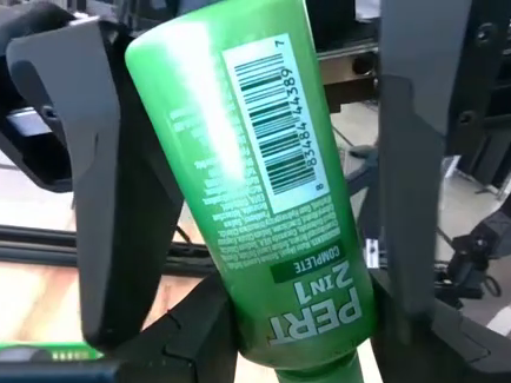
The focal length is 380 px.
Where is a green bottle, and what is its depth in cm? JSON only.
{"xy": [224, 68], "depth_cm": 6.9}
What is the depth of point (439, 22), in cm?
7.5
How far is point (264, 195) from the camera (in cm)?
7.7
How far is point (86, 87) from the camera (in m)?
0.09
